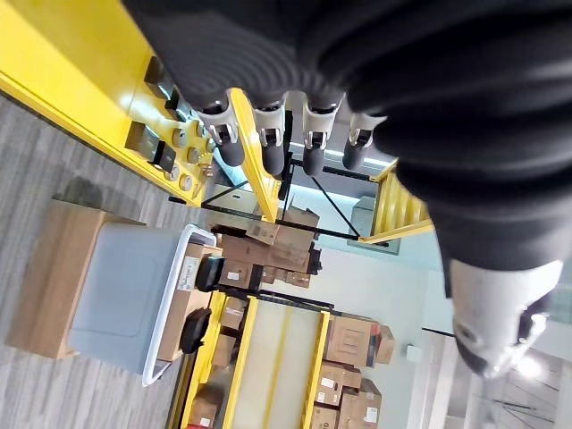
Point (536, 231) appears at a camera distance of 0.062 m.
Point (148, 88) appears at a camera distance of 1.031 m.
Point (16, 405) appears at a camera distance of 0.988 m.
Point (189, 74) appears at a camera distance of 0.084 m.
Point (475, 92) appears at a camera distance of 0.050 m.
